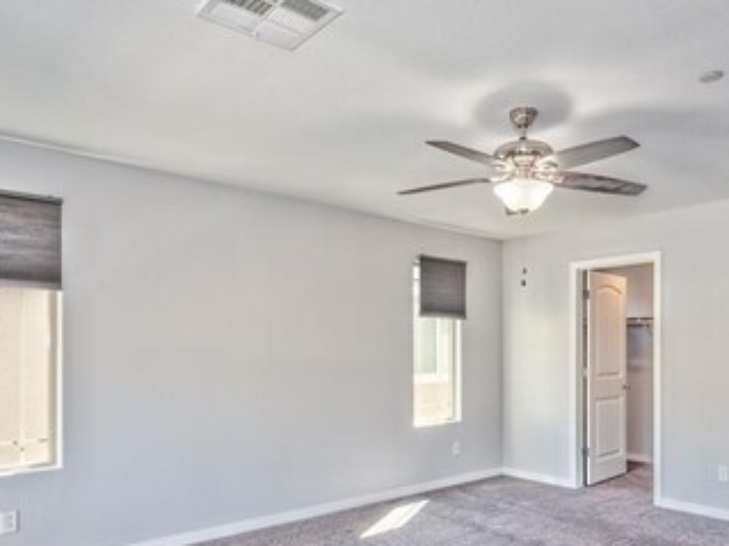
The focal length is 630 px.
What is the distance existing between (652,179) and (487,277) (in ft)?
8.07

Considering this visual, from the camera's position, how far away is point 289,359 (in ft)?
16.4

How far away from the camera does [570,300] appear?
19.2 ft

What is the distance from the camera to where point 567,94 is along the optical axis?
286 centimetres

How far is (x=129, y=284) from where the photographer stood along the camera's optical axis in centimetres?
436

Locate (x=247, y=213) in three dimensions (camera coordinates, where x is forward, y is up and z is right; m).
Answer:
(4.90, 0.41, -0.81)

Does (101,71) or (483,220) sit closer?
(101,71)

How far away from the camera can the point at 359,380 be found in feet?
17.6

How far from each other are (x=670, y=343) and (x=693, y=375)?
1.08 ft

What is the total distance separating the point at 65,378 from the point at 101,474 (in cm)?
64

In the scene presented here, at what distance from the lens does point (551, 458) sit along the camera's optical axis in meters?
5.83

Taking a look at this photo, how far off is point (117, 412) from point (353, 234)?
227cm

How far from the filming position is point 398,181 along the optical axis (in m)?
4.49

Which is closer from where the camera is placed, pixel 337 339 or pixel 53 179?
pixel 53 179

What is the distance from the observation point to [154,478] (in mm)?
4327

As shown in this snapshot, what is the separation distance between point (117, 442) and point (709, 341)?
4.37 m

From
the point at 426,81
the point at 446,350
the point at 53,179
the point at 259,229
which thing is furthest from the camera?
the point at 446,350

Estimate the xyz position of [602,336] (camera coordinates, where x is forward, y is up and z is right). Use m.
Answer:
(6.03, -0.64, 2.41)

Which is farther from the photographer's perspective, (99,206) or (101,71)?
(99,206)

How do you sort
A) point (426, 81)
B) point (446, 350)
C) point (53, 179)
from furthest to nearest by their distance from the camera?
1. point (446, 350)
2. point (53, 179)
3. point (426, 81)

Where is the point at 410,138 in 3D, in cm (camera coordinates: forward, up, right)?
(358, 73, 28)

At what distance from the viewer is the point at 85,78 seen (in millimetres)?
3135

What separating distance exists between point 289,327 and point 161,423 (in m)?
1.15
